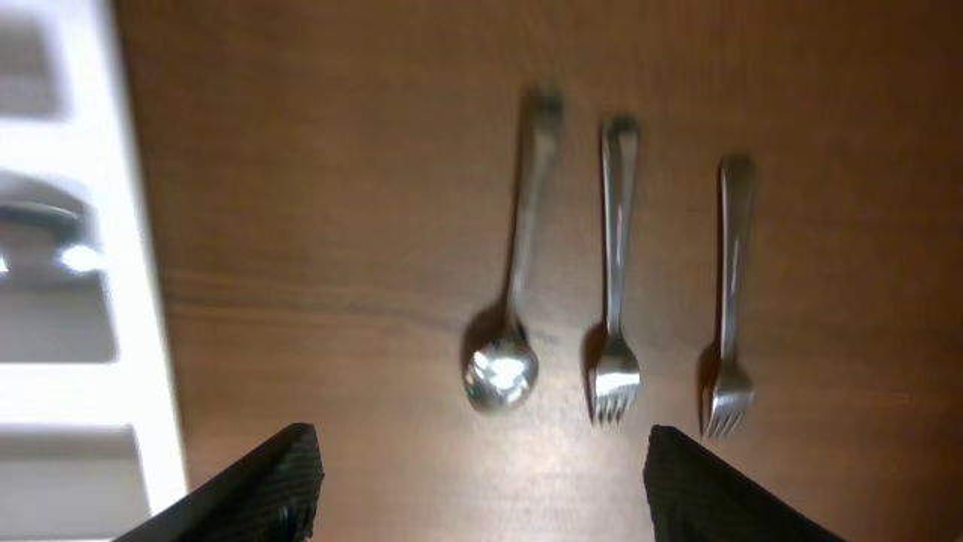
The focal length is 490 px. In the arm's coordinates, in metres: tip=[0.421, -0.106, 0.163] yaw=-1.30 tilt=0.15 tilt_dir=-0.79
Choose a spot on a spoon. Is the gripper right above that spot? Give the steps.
Spoon: pixel (503, 363)
Going straight down, the gripper lands at: (435, 222)
Error right in the picture ≈ 0.036 m
Error up in the picture ≈ -0.082 m
Picture right, in the arm's axes = (cos(yaw), sin(yaw)) = (cos(-1.30), sin(-1.30)) = (0.267, -0.964)
Picture up, in the arm's axes = (-sin(yaw), cos(yaw)) = (0.964, 0.267)
Move = error right · picture right + error up · picture up = 0.036 · (0.267, -0.964) + (-0.082) · (0.964, 0.267) = (-0.069, -0.057) m
Target = tip + move = (0.421, -0.106) + (-0.069, -0.057) = (0.352, -0.163) m
Distance to move = √((-0.069)² + (-0.057)²) = 0.089 m
Lined up (within 0.02 m)? 0.089 ≥ 0.02, so no
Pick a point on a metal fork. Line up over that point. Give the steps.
Metal fork: pixel (727, 399)
Going straight down, the gripper lands at: (435, 222)
Error right in the picture ≈ 0.179 m
Error up in the picture ≈ -0.116 m
Picture right, in the arm's axes = (cos(yaw), sin(yaw)) = (cos(-1.30), sin(-1.30)) = (0.267, -0.964)
Picture up, in the arm's axes = (-sin(yaw), cos(yaw)) = (0.964, 0.267)
Move = error right · picture right + error up · picture up = 0.179 · (0.267, -0.964) + (-0.116) · (0.964, 0.267) = (-0.064, -0.204) m
Target = tip + move = (0.421, -0.106) + (-0.064, -0.204) = (0.357, -0.310) m
Distance to move = √((-0.064)² + (-0.204)²) = 0.214 m
Lined up already (within 0.02 m)? 0.214 ≥ 0.02, so no
